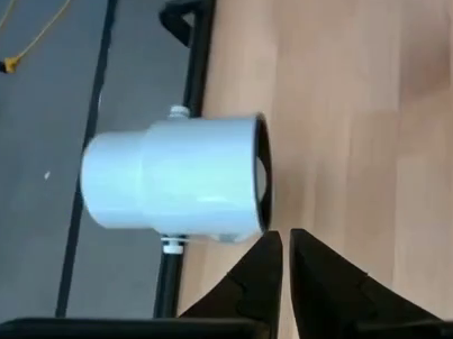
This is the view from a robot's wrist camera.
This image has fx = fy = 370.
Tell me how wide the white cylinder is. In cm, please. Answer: ~9.9 centimeters
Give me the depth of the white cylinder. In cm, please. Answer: ~28.3 centimeters
